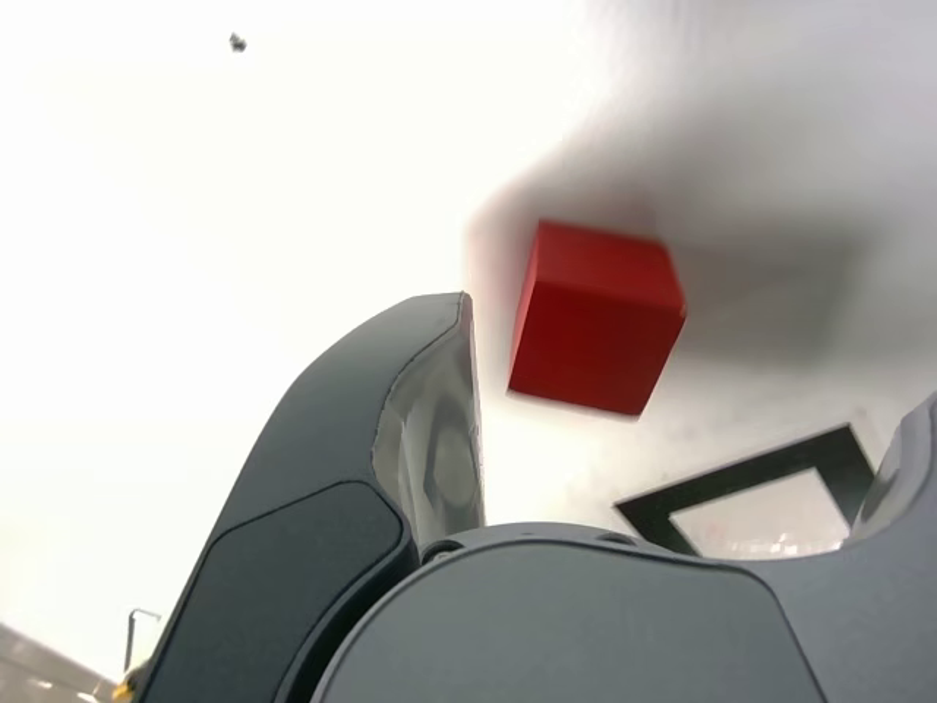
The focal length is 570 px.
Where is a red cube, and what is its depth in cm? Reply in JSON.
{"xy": [603, 308], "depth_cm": 14.8}
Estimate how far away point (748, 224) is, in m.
0.169
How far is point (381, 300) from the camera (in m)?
0.203
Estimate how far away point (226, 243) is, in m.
0.198
